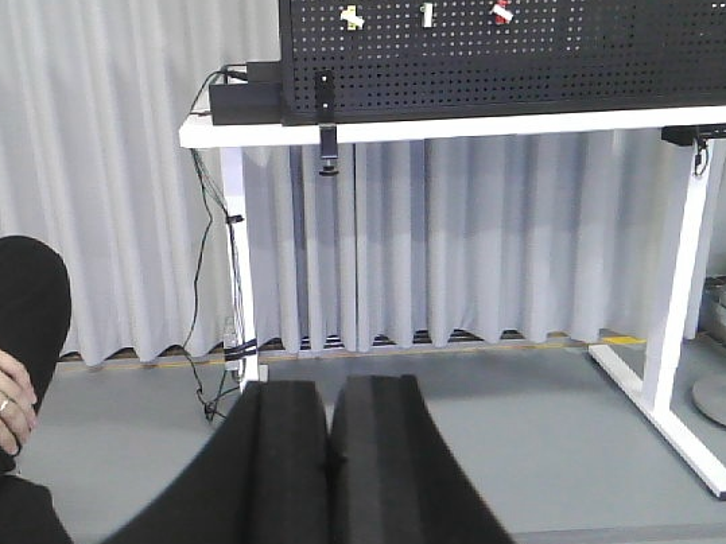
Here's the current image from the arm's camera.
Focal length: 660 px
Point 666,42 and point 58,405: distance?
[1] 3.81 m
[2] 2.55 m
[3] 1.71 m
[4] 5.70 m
3
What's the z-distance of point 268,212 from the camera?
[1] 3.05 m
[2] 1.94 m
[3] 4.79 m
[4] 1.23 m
2
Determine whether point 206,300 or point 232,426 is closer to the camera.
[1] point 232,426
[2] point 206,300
1
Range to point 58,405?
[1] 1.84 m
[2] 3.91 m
1
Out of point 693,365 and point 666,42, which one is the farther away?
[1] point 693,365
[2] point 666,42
1
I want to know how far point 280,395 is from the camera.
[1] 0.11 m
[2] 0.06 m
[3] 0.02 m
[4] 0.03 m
1
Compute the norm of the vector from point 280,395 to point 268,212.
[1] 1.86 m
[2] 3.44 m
1
